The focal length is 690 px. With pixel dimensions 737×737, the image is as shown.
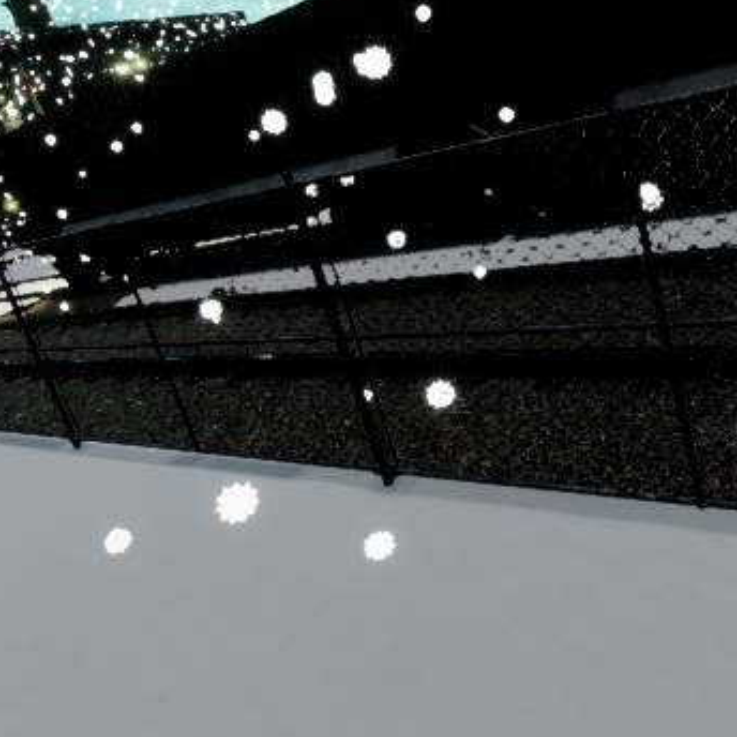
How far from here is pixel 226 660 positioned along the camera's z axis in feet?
13.5

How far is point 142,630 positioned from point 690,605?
318 centimetres

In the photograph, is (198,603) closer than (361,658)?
No

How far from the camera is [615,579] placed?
3.59m

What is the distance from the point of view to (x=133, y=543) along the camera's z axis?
17.7 feet

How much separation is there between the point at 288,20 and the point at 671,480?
9.09m

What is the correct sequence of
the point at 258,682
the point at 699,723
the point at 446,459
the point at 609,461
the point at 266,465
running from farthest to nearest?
the point at 266,465 → the point at 446,459 → the point at 609,461 → the point at 258,682 → the point at 699,723

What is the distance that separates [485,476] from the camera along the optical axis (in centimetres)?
456

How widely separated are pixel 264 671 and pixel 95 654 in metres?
1.36

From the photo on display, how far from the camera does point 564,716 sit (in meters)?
3.29

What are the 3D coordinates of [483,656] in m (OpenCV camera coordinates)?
(0.61, 1.41, 3.70)

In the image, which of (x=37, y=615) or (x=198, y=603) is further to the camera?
(x=37, y=615)

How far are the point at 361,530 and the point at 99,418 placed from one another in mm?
4490

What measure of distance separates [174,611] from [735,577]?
3201 mm

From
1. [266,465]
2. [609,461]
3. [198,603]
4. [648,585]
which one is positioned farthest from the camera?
[266,465]

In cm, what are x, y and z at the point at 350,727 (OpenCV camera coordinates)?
(-6, 168, 366)

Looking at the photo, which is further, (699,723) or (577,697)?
(577,697)

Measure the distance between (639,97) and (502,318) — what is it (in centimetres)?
327

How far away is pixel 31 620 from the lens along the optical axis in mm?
5132

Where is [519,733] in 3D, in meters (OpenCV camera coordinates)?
(0.70, 1.59, 3.32)

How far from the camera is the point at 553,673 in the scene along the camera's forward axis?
3457mm

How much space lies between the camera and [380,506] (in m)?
4.79

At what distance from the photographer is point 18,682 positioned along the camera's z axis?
15.7ft
